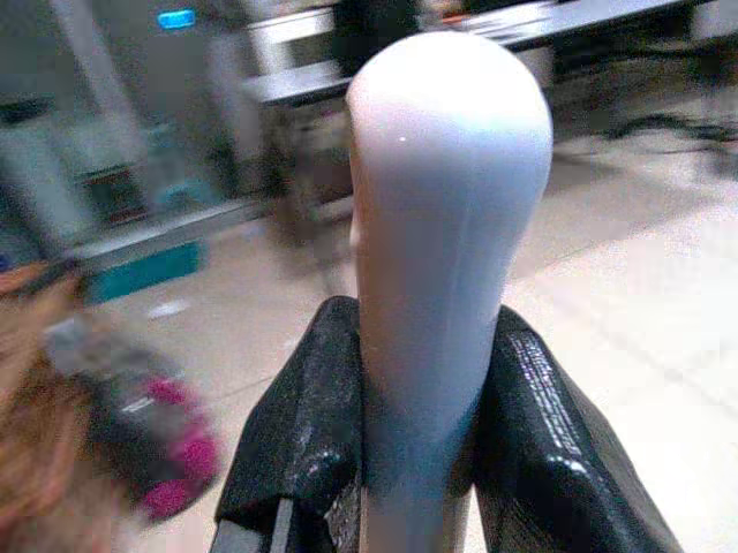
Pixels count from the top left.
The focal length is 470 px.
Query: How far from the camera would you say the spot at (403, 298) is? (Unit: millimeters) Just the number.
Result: 62
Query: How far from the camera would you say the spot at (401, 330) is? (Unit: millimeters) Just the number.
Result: 63
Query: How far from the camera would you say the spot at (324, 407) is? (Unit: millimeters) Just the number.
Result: 60
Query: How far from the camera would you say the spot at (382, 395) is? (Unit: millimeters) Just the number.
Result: 67
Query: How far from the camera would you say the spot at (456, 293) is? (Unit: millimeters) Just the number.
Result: 61
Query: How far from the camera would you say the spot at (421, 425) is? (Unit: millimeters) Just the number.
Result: 67
